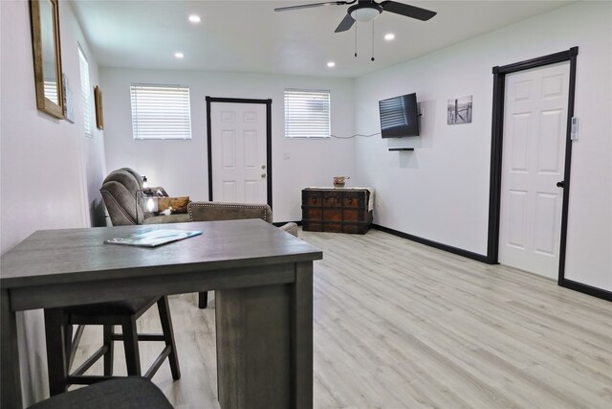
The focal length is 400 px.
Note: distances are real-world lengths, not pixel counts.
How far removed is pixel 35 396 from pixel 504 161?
4.39 metres

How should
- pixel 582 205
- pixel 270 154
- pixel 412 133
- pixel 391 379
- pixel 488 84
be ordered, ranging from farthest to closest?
pixel 270 154 → pixel 412 133 → pixel 488 84 → pixel 582 205 → pixel 391 379

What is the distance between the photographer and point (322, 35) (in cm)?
444

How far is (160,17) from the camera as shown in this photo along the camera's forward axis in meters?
3.83

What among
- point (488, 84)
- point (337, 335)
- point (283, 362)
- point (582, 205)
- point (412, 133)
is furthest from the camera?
point (412, 133)

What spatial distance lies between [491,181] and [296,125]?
11.4 ft

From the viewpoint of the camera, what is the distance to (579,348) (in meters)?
2.49

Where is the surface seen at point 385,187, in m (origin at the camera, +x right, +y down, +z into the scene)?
(1.27, -0.27, 6.40)

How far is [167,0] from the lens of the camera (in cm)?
341

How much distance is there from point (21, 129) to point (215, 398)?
1506 millimetres

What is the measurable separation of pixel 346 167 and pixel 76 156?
15.9 ft

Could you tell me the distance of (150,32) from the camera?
4254 mm

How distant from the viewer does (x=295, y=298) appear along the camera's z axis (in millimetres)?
1331

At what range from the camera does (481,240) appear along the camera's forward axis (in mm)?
4609

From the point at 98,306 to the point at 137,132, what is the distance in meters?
5.02

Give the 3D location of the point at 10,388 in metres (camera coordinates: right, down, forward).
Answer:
(-0.77, 0.48, 1.05)

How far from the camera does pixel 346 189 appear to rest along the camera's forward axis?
642 cm

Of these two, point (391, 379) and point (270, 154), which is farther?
point (270, 154)

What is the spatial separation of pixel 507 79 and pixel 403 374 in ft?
11.3

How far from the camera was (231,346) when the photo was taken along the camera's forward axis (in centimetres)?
157

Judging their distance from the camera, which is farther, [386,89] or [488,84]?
[386,89]

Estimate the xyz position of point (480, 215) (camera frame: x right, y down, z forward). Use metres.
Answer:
(1.99, 0.12, 4.60)

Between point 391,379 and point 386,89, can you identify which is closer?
point 391,379
